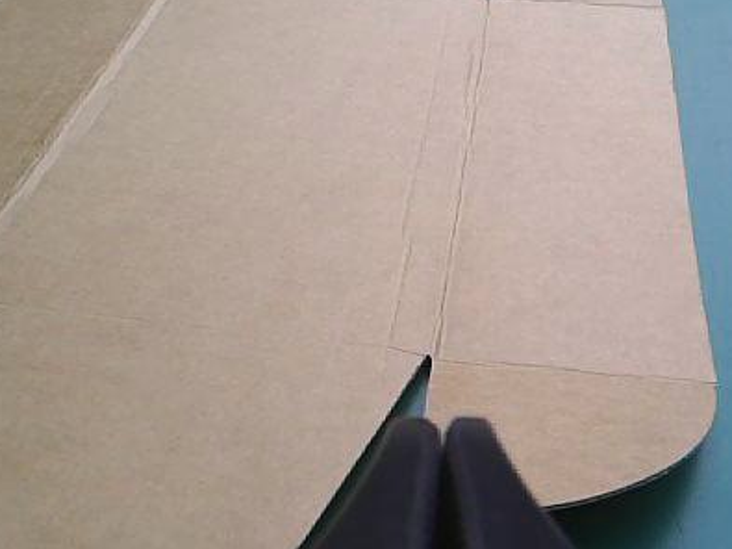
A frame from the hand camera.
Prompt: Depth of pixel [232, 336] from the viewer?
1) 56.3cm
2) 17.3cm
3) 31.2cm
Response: 3)

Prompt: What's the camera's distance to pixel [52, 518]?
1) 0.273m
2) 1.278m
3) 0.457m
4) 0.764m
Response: 1)

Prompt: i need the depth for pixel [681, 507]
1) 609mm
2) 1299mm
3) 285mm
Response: 3)

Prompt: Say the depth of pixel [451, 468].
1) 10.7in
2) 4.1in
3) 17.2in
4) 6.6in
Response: 2)

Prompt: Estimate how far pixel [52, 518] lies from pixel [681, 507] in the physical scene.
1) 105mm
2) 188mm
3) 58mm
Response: 2)

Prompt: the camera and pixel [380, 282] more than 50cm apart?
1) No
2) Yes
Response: 1)

